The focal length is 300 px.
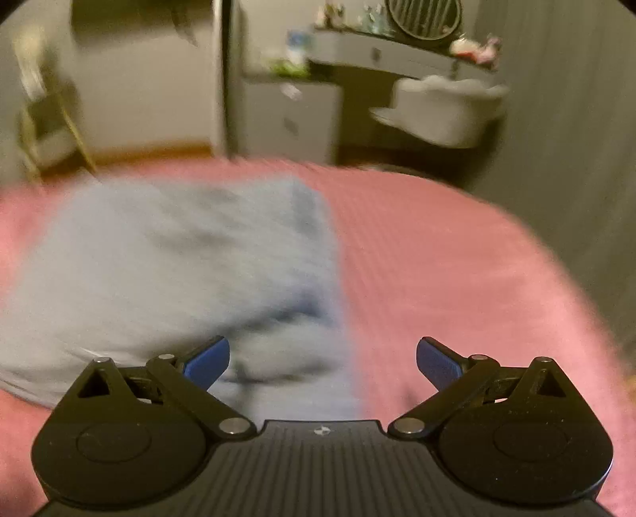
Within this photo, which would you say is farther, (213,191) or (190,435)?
(213,191)

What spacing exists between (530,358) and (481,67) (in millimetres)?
1455

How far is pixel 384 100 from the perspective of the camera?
115.3 centimetres

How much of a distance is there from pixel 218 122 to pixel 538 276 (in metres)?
1.427

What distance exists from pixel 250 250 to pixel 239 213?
47mm

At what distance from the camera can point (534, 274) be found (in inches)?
12.92

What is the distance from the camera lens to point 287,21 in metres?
1.076

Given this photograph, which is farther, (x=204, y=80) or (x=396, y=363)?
(x=204, y=80)

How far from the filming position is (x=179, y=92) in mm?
1306

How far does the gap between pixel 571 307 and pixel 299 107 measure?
117.9 centimetres

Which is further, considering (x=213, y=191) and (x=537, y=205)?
(x=537, y=205)

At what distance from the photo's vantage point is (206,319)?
0.161 meters

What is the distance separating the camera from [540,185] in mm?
922

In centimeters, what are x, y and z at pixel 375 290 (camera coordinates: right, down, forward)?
(4.9, 2.0, 28.0)

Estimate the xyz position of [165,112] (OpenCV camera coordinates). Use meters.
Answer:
(-0.923, -0.920, 1.365)

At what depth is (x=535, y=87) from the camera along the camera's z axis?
819 mm

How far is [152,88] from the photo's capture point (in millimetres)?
1246

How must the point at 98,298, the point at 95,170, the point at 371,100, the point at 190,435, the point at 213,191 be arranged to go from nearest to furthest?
the point at 190,435 < the point at 98,298 < the point at 213,191 < the point at 371,100 < the point at 95,170

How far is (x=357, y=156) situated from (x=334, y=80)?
41.0cm

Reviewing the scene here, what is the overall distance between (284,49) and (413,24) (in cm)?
69.8

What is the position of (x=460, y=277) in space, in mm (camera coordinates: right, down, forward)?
(152, 9, 304)

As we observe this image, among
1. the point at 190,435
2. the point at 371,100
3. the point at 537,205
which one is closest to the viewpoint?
the point at 190,435

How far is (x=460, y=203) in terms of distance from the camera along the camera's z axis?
16.56 inches
